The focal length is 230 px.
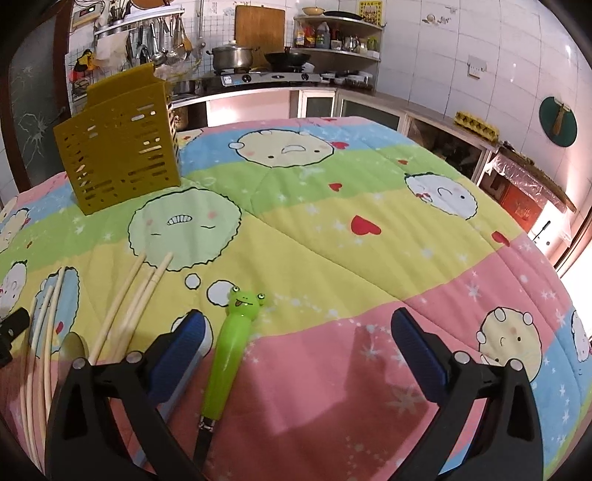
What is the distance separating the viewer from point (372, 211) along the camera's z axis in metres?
0.205

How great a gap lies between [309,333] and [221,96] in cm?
115.7

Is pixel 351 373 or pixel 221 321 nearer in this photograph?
pixel 351 373

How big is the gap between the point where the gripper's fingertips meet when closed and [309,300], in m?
0.015

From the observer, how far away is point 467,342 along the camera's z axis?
116mm

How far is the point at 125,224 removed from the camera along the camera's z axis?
0.602 ft

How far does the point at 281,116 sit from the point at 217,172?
48.97 inches

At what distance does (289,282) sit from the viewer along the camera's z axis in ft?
0.499

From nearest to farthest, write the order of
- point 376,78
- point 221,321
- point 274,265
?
point 221,321 → point 274,265 → point 376,78

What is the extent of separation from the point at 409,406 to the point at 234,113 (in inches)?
51.63

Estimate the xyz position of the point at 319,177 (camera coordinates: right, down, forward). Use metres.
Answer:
(0.025, -0.073, 0.246)

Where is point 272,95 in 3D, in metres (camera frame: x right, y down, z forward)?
(-0.143, -0.862, 1.129)

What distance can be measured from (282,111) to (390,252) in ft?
4.491

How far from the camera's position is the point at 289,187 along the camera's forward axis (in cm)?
23.2

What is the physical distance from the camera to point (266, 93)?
110.0cm

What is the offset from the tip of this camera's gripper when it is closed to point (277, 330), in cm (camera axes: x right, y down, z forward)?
(-1.2, 1.5, -0.2)

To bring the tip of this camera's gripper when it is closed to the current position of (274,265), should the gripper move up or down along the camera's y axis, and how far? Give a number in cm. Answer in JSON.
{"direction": "up", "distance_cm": 2.1}

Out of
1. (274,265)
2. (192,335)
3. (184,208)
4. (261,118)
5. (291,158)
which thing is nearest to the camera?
(192,335)

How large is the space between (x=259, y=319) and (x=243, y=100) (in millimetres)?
1251

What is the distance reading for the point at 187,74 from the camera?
107.0cm

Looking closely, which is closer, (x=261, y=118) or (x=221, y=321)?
(x=221, y=321)

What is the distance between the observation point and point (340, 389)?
0.102 m

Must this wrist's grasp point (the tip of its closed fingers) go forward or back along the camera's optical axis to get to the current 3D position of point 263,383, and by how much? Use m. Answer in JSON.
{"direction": "back", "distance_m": 0.026}

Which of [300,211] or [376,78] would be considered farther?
[376,78]

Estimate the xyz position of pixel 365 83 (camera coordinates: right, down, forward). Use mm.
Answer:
(560, -1299, 1463)

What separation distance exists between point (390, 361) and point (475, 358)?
0.238 feet

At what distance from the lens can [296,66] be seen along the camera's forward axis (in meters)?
1.178
